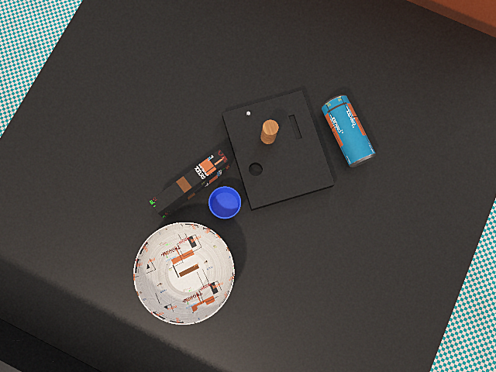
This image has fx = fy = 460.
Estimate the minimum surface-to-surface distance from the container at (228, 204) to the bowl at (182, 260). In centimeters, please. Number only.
3.3

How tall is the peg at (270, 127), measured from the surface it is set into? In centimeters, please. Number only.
5.9

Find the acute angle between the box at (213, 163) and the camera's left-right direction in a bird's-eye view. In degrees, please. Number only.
38

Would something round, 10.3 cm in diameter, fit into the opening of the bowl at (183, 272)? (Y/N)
Y

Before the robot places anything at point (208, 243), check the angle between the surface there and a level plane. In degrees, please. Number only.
45

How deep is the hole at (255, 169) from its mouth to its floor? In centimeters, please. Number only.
1.8

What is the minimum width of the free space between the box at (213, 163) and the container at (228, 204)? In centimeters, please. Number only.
2.2

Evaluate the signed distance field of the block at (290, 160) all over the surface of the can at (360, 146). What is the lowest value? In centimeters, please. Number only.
2.4

